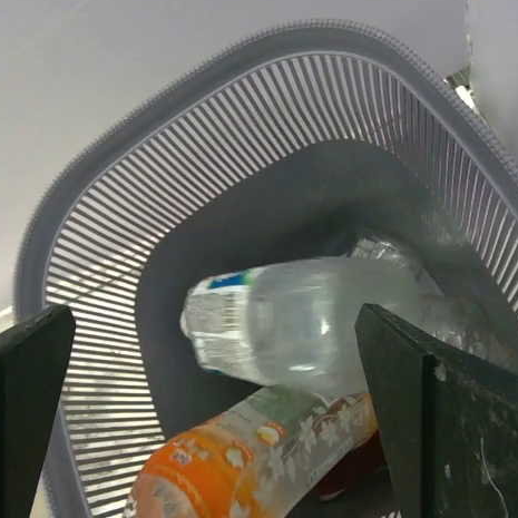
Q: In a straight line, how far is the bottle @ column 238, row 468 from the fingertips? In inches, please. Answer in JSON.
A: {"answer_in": 4.2}
